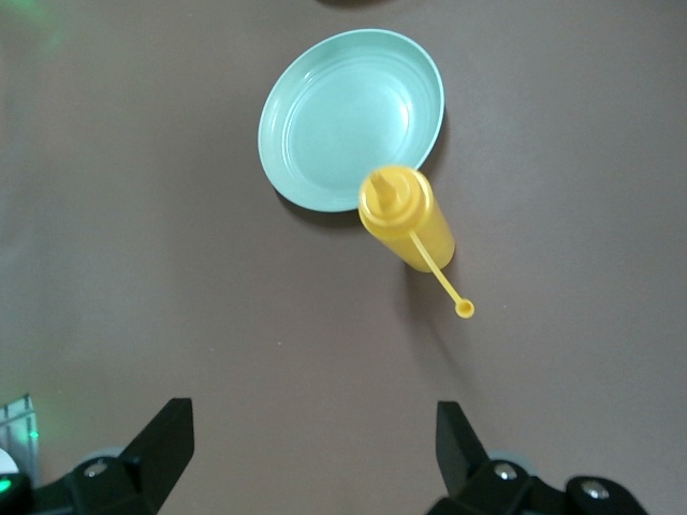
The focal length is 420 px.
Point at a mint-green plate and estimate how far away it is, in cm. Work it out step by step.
Pixel: (354, 107)
Edge pixels: (265, 172), (433, 63)
Apparent size = √((433 − 265)² + (172 − 63)²) = 200 px
Actual size ≈ 19.9 cm
Depth = focal length × actual size / apparent size = 420 × 19.9 / 200 = 41.8 cm
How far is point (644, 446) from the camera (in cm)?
29.3
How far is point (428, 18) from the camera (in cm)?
43.6
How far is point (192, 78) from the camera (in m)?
0.545
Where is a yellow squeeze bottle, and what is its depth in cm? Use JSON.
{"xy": [399, 211], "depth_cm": 24.0}
